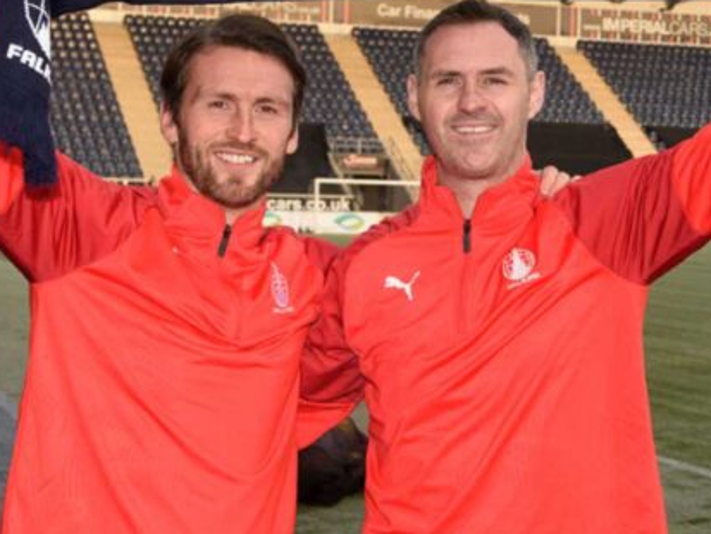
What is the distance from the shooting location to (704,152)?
278cm

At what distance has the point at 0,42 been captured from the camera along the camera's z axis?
2624 millimetres

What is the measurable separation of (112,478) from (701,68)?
51.1m

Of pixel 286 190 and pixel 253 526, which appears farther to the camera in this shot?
pixel 286 190

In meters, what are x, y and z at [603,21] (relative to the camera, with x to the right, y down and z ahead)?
(9.03, -8.94, 52.37)

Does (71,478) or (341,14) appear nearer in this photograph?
(71,478)

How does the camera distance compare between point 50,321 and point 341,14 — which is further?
point 341,14

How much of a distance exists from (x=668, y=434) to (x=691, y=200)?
5741 millimetres

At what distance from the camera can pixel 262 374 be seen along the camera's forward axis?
272 centimetres

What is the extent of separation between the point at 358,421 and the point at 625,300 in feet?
19.7

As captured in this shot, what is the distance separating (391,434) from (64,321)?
655 mm

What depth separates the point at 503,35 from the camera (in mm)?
2894

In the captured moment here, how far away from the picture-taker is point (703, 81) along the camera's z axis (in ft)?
167

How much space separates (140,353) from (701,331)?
1215 cm

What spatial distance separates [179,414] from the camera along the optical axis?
267cm

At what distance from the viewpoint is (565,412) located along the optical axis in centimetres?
277

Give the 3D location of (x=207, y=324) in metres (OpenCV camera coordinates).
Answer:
(-0.27, 0.11, 2.71)

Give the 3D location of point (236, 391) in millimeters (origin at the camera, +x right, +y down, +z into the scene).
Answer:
(-219, 230, 2686)

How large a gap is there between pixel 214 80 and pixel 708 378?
8.56m

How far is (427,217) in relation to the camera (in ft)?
9.54

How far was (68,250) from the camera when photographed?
2.75 metres
